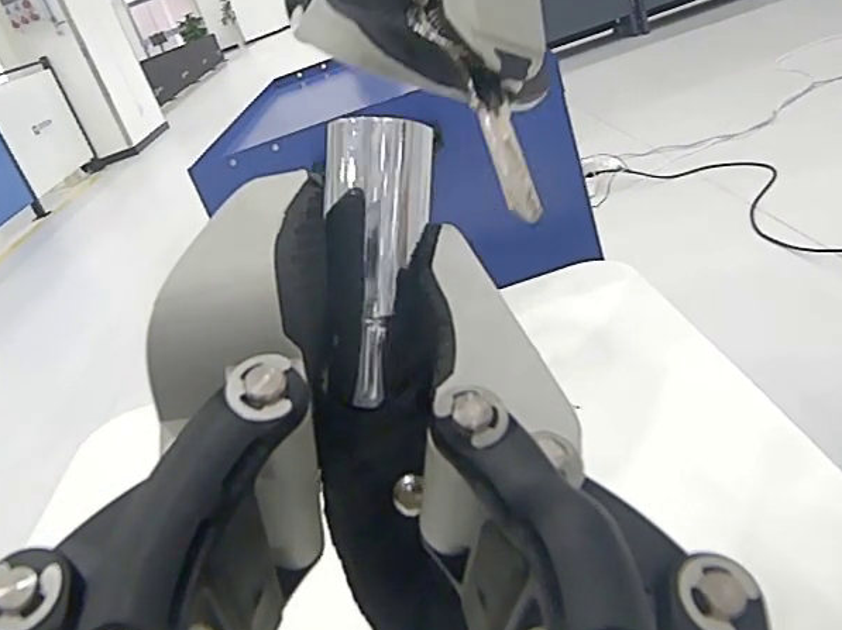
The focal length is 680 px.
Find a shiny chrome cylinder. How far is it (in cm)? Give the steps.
Location: (380, 157)
Edge pixels: (370, 407), (381, 118)
Apparent size = √((381 - 370)² + (407 - 118)²) = 289 px
Real size ≈ 5.0 cm
Distance from the camera = focal length · real size / apparent size = 680 · 5.0 / 289 = 11.8 cm
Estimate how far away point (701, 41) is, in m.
3.61
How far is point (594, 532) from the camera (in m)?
0.07
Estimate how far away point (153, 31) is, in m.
7.67
